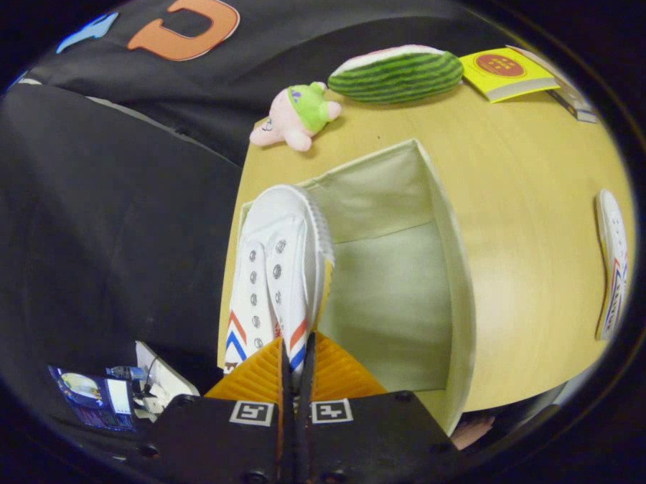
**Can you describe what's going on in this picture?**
A gripper with orange fingers holds a white shoe at an open pale fabric box on a wooden table, with a plush toy, a watermelon-patterned item and another white shoe nearby.

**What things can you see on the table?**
White shoes, a fabric box, a plush toy, a watermelon-patterned item, a yellow book or packet

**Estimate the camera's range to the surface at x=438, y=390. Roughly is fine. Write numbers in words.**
two hundred eight millimetres

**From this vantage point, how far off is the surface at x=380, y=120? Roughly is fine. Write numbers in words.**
four hundred nine millimetres

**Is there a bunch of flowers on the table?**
No, there isn't.

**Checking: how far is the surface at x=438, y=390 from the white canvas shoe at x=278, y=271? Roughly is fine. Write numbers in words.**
two hundred eighty millimetres

